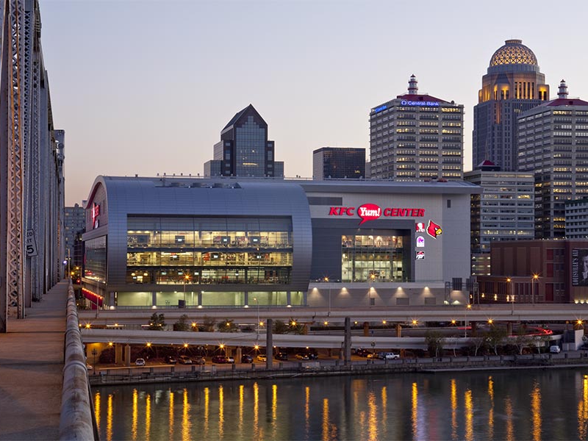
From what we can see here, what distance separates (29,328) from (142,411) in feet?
139

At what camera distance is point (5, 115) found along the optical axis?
32.0m

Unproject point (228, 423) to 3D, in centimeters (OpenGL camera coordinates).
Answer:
(-518, -1619, -6857)

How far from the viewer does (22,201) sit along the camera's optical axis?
39.0 m

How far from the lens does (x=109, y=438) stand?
62511 mm

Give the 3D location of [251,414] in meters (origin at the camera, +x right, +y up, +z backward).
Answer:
(-3.58, -16.41, -72.96)

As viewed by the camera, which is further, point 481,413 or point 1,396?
point 481,413

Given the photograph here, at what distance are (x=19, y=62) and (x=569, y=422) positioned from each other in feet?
181

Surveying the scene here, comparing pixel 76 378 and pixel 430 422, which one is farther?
pixel 430 422

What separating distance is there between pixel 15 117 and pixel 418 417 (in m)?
46.5

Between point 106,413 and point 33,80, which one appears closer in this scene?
point 33,80

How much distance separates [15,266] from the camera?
121 feet

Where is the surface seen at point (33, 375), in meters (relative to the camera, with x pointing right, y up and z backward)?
(-5.27, -3.14, -17.36)

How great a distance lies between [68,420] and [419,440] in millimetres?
58832

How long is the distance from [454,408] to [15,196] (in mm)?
52018

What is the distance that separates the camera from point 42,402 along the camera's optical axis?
13.9 m

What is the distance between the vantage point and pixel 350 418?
2854 inches

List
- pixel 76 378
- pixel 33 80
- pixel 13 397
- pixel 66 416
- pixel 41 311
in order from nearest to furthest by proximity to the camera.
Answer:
pixel 66 416, pixel 76 378, pixel 13 397, pixel 41 311, pixel 33 80

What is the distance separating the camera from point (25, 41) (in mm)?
52259

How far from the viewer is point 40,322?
3704 centimetres

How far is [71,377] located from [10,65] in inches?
960

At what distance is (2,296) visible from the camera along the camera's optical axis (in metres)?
28.7

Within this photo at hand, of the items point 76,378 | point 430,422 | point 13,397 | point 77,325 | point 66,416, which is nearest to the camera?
point 66,416
